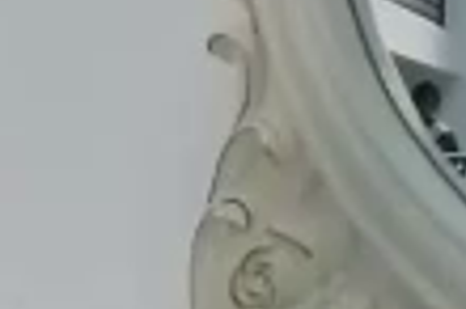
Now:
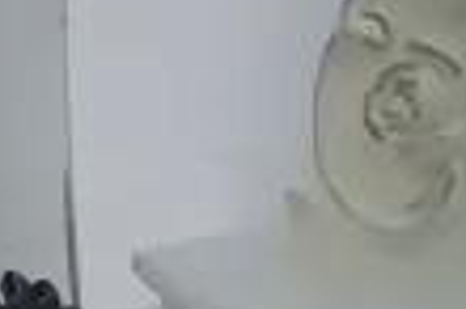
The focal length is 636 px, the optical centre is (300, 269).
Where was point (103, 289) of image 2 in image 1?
out of view
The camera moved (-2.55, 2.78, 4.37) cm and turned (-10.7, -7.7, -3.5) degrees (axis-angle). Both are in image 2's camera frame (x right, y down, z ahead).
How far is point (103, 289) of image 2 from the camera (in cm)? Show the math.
In image 1: out of view, so can't triangulate
Depth by eye ≈ 83.1 cm
